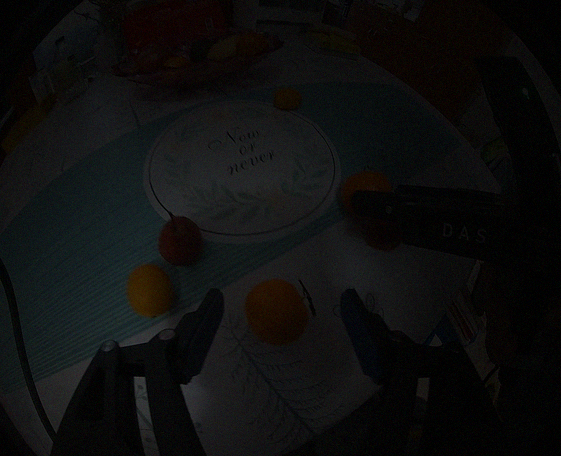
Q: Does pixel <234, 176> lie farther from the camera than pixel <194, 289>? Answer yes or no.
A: Yes.
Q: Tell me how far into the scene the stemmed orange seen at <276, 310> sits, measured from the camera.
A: 11.3 centimetres.
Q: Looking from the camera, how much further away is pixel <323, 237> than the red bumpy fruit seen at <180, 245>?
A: 4.5 centimetres.
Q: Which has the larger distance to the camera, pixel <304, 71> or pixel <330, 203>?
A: Pixel <304, 71>.
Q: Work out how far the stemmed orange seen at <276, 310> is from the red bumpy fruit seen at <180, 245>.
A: 7.3 centimetres.
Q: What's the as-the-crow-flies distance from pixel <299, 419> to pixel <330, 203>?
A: 17.9 centimetres.
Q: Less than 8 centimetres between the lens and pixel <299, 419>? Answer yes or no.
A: No.
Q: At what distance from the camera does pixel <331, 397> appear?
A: 12.1 centimetres.
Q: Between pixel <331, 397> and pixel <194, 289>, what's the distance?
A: 12.6 centimetres.
